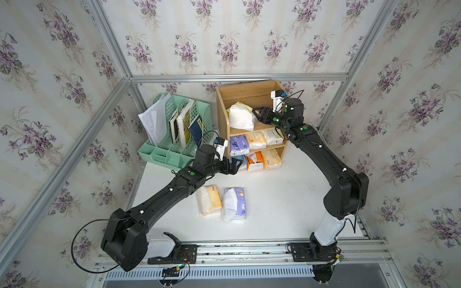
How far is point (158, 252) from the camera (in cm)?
56.7
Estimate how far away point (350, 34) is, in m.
0.828
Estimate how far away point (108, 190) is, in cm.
82.4
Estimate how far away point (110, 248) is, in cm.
42.2
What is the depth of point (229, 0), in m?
0.740
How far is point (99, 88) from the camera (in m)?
0.772
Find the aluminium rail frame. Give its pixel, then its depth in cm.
(256, 265), 72.8 cm
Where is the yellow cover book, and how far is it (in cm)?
(183, 119), 91.4 cm
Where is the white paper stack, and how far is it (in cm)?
(154, 119), 93.1 cm
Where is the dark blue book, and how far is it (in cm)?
(195, 129), 102.2 cm
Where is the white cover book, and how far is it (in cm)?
(173, 121), 97.4 cm
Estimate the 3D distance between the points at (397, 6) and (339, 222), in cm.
88.4
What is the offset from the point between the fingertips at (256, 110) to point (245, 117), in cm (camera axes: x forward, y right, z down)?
-3.2, -5.2, 3.7
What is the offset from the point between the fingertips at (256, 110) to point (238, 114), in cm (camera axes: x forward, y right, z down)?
-3.6, -8.4, 2.5
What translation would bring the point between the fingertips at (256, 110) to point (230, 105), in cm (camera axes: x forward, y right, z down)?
-1.5, -11.6, -2.2
